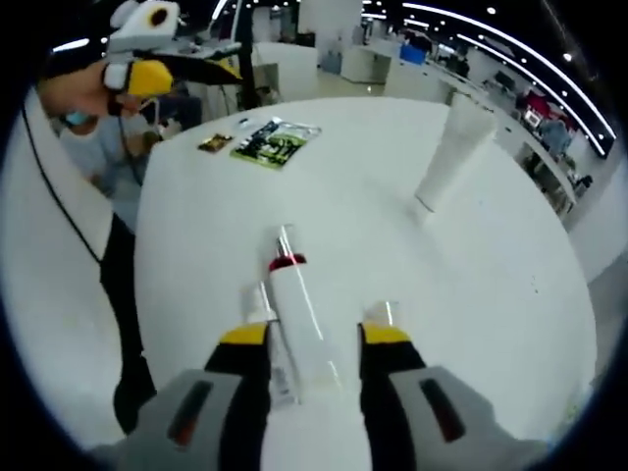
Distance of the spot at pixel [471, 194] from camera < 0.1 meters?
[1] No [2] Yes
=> [1]
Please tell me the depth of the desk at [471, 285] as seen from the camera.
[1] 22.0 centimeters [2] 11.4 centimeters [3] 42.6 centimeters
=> [1]
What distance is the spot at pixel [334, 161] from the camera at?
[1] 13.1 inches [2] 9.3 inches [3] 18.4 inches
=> [1]
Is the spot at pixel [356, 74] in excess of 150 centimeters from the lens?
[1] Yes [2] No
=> [1]
